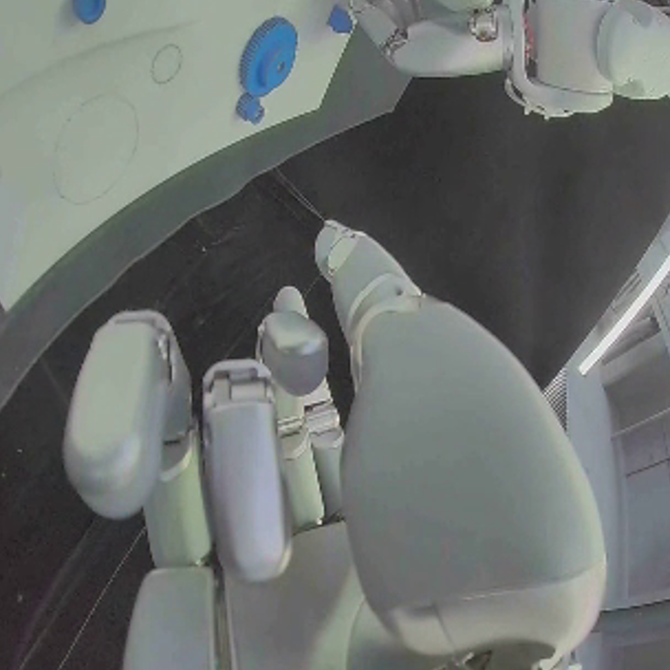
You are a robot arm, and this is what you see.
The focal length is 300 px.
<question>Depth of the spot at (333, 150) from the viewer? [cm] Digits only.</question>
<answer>92.5</answer>
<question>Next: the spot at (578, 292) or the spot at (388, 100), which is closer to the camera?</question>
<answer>spot at (388, 100)</answer>
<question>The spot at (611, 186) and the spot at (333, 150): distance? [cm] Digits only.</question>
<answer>97.7</answer>
